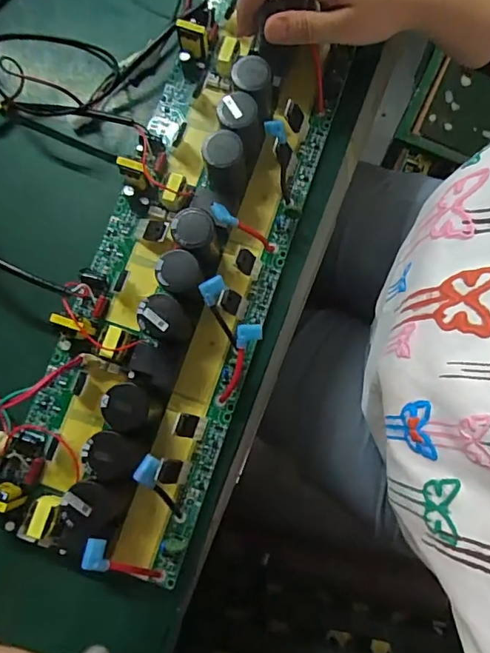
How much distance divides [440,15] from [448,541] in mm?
345

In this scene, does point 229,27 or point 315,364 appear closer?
point 229,27

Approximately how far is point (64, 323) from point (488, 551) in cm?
27.5

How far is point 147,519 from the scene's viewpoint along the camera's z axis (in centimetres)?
32.6

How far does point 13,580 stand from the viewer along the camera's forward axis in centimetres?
32.8

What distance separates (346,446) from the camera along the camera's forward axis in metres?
0.50

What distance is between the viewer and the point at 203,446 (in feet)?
1.10

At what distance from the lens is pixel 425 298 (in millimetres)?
264

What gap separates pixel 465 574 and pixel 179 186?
0.29 metres

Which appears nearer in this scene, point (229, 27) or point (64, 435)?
point (64, 435)

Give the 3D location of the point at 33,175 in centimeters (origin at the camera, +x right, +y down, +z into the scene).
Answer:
(-16.7, -12.0, 36.9)

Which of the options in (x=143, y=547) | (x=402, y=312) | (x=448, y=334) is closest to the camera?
(x=448, y=334)

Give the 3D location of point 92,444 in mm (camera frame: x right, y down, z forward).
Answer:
(-93, 71, 288)

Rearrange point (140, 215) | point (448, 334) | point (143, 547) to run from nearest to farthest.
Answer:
point (448, 334)
point (143, 547)
point (140, 215)

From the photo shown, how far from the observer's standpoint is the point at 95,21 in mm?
398

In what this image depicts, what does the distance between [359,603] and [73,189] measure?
0.80 m

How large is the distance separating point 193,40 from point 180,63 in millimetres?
21

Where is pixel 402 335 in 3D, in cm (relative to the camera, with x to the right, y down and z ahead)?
(9.4, 0.5, 27.5)

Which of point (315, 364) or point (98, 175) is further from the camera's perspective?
point (315, 364)

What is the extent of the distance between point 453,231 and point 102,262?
0.809 ft

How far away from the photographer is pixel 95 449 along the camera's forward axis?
287 mm

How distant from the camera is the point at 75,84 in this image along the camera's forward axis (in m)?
0.38

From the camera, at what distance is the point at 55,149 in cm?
37.2
